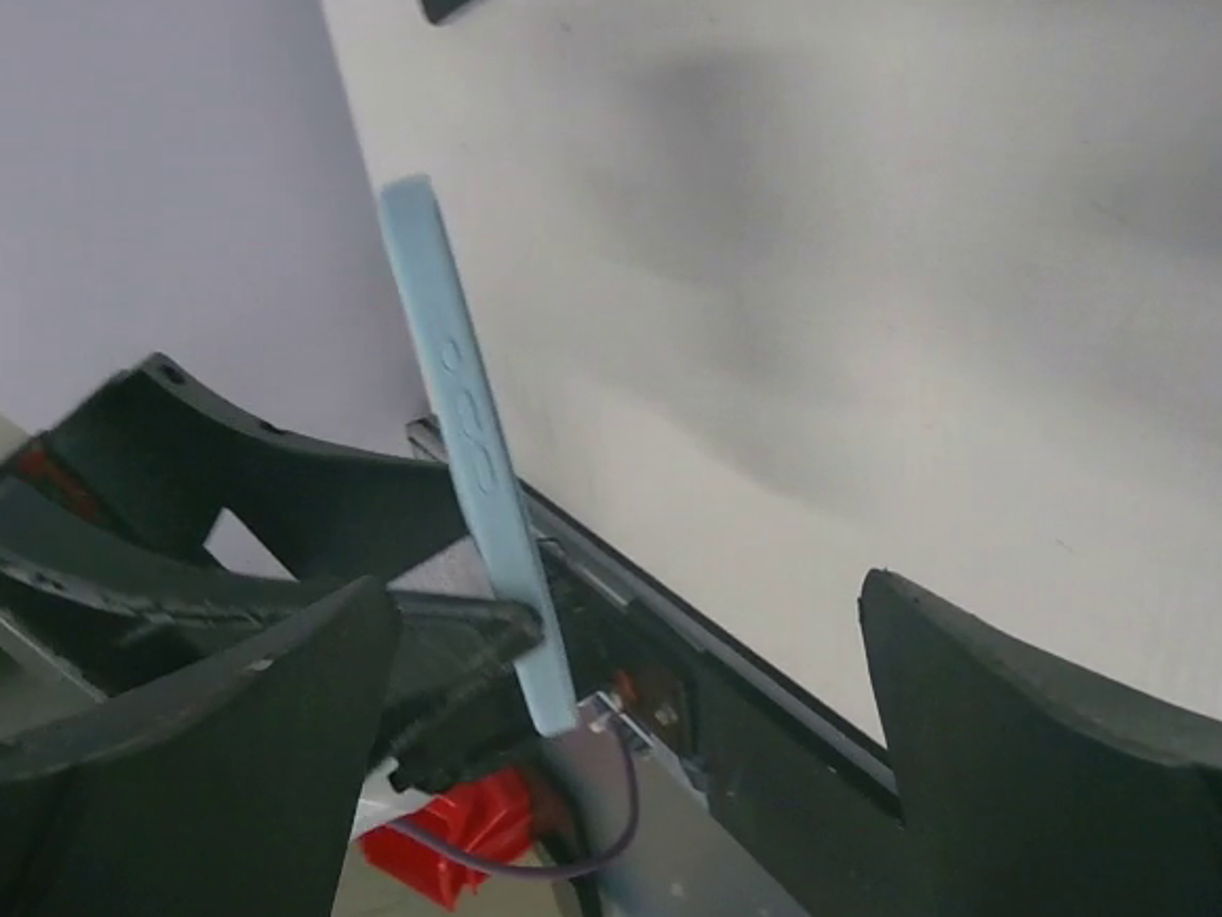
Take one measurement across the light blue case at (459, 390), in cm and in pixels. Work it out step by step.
Real size ~ 13.9 cm
Edge pixels: (400, 182), (557, 733)
Apparent size = sqrt((557 - 400)**2 + (733 - 182)**2) = 573 px
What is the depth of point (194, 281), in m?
0.606
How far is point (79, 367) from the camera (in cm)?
58.1
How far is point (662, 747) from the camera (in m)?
0.537
